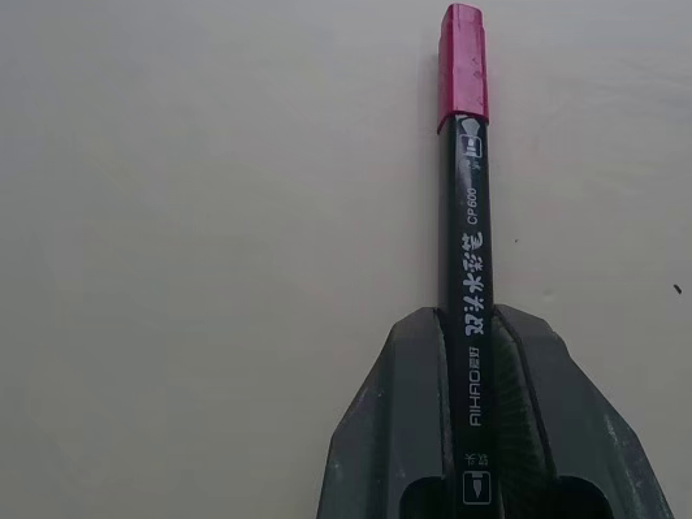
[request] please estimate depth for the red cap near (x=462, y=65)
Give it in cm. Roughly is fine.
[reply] ~12 cm
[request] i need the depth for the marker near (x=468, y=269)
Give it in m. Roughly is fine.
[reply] ~0.10 m
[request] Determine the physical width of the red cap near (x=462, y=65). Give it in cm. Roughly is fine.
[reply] ~1 cm
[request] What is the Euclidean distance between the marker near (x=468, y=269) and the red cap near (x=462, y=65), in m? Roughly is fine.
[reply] ~0.05 m
